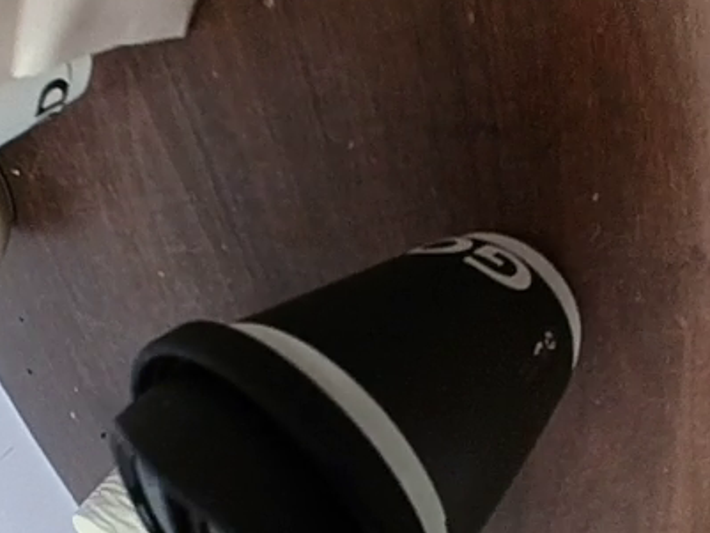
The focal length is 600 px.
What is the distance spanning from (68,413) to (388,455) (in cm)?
47.9

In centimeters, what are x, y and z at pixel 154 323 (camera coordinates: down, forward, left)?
(3.1, 31.8, 11.2)

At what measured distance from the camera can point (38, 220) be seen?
13.26 inches

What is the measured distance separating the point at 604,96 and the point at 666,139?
2.0 cm

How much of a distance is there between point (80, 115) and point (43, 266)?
14.6 centimetres

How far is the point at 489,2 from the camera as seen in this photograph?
0.495 feet

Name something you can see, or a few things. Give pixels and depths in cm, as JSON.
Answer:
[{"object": "coffee cup", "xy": [353, 438], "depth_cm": 9.8}, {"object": "table", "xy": [583, 101], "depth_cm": 15.1}]

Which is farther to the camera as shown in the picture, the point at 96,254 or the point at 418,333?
the point at 96,254

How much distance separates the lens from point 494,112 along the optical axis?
16.7cm

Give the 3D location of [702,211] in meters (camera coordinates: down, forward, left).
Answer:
(-0.017, 0.147, -0.096)

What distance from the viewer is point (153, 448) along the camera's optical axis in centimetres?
9.4

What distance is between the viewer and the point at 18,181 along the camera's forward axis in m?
0.329

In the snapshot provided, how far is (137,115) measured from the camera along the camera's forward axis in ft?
0.800

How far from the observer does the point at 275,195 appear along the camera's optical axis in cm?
22.6

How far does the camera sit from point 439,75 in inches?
6.68

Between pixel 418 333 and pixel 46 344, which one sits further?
pixel 46 344

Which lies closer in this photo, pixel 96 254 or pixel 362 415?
pixel 362 415

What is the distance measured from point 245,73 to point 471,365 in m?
0.137
